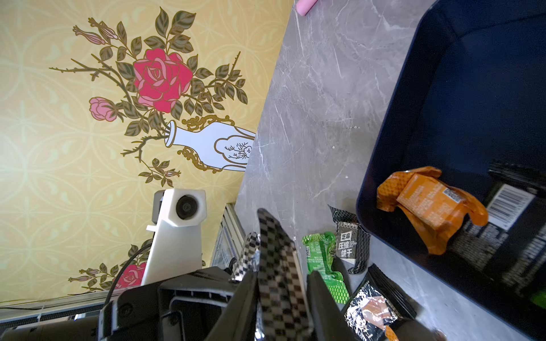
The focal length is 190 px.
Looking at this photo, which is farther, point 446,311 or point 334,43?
point 334,43

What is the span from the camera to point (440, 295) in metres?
0.168

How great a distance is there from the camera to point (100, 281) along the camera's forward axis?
0.540m

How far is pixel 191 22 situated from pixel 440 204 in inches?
21.46

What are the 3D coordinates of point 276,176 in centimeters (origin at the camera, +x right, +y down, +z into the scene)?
(-0.3, 0.9, 40.7)

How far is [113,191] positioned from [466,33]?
0.671 metres

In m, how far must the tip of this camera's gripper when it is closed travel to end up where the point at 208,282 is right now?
0.070

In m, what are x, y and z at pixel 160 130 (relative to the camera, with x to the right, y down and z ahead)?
(-0.290, -0.096, 0.474)

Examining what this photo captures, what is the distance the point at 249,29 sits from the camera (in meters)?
0.495

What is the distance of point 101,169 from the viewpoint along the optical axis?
447mm

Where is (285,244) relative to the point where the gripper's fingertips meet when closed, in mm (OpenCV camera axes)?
(3, -19, -5)

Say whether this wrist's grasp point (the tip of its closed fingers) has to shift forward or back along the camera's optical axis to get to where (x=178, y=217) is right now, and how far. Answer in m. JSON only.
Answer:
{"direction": "forward", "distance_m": 0.079}

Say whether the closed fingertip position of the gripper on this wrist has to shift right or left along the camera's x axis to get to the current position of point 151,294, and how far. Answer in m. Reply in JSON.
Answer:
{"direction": "left", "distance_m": 0.095}

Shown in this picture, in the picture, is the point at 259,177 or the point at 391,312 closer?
the point at 391,312

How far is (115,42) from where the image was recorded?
0.385 meters

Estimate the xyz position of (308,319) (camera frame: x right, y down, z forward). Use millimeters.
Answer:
(11, 51, 72)

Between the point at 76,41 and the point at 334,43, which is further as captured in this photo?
the point at 76,41

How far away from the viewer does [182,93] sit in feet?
1.537

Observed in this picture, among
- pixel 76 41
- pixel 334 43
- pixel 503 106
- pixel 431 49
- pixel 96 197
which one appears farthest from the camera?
pixel 96 197

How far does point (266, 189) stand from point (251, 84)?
29.3 centimetres

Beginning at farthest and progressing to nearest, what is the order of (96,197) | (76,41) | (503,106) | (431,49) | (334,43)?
(96,197)
(76,41)
(334,43)
(431,49)
(503,106)

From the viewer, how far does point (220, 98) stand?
513 mm

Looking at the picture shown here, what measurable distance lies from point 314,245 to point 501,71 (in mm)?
247

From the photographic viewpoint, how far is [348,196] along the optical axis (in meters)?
0.256

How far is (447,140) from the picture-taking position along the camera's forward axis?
0.582ft

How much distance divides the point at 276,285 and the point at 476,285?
153 mm

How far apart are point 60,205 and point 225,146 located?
391 millimetres
